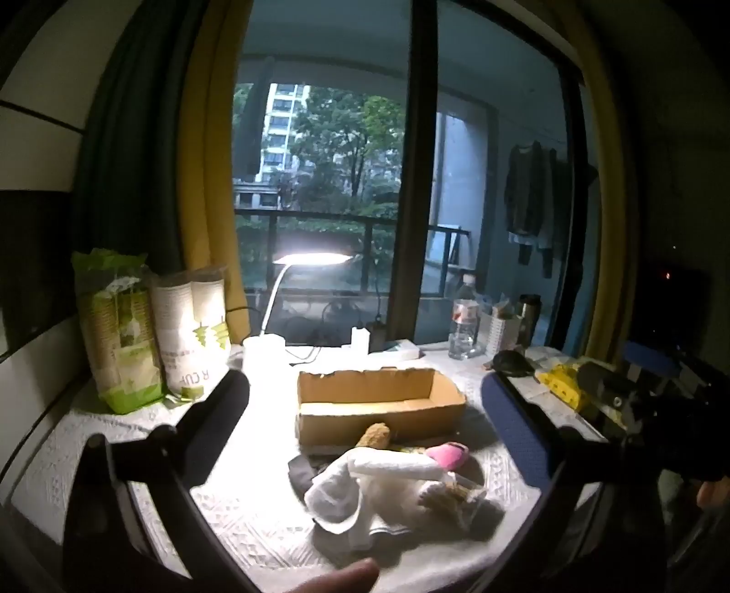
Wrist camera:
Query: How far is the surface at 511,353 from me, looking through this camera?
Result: 24.5 inches
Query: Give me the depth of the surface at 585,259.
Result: 38.0 inches
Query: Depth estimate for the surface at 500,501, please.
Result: 10.2 inches
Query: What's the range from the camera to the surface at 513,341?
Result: 28.1 inches
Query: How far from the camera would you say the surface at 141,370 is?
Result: 13.3 inches
